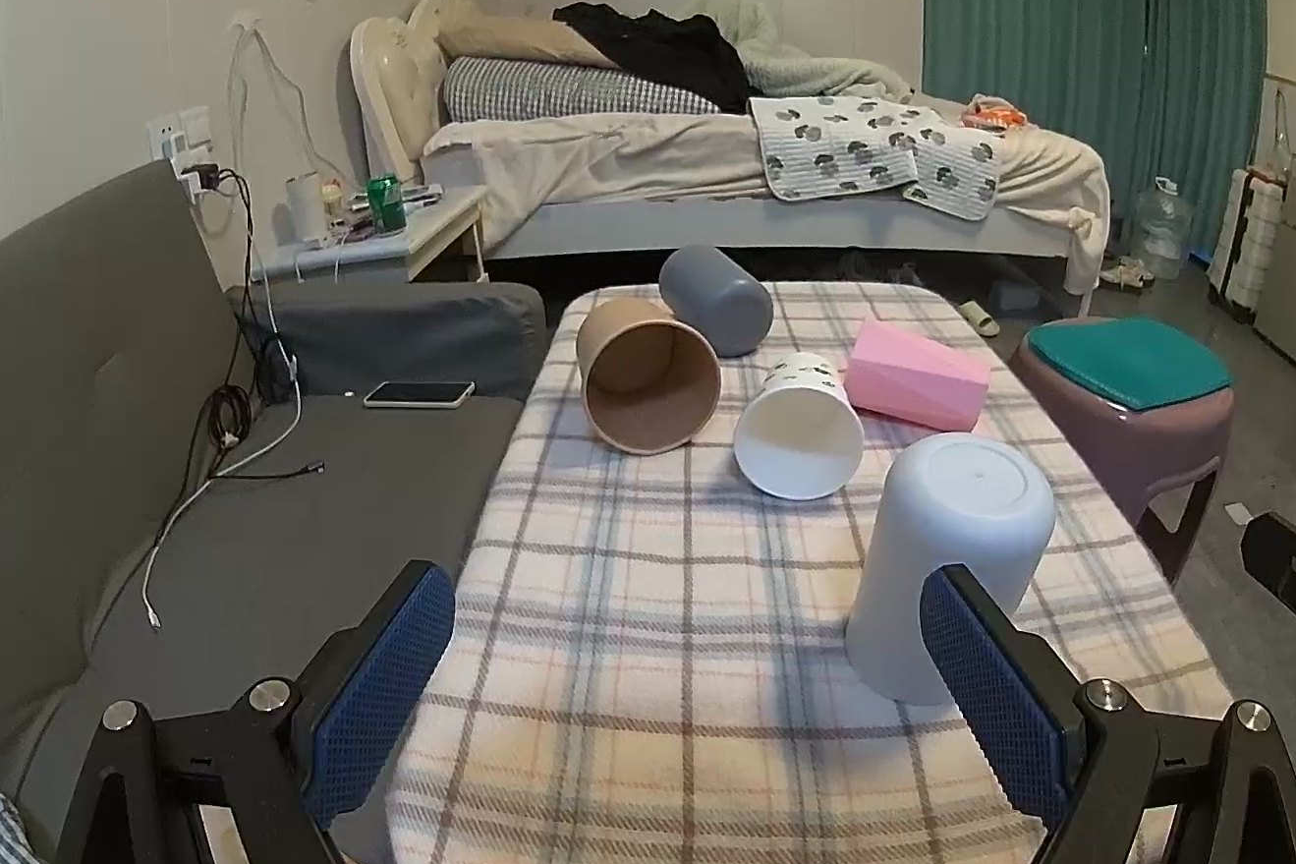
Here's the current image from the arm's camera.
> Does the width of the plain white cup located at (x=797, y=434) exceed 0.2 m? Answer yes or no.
no
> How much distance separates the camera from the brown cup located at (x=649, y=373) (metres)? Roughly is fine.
0.45 m
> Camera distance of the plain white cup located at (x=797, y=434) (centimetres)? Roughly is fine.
34 cm
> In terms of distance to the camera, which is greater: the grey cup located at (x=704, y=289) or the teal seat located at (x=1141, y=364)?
the teal seat
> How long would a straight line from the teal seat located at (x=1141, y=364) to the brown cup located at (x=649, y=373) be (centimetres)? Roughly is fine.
58 cm
